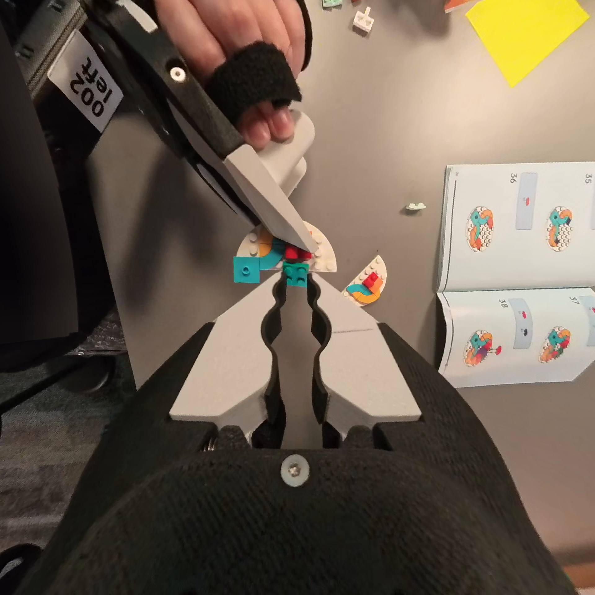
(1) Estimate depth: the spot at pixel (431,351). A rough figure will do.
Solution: The camera is 29 centimeters from the spot at pixel (431,351).
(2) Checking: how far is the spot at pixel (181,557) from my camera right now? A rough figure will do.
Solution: Looks like 4 centimeters.
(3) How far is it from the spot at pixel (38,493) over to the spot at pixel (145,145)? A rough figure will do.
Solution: ~165 centimeters
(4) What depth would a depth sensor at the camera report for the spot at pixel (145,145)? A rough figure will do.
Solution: I'd estimate 23 centimeters.
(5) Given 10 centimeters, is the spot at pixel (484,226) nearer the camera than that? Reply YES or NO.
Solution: NO.
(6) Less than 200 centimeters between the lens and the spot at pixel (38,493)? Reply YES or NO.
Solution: YES.
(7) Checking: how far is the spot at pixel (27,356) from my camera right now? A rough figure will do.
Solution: The camera is 30 centimeters from the spot at pixel (27,356).
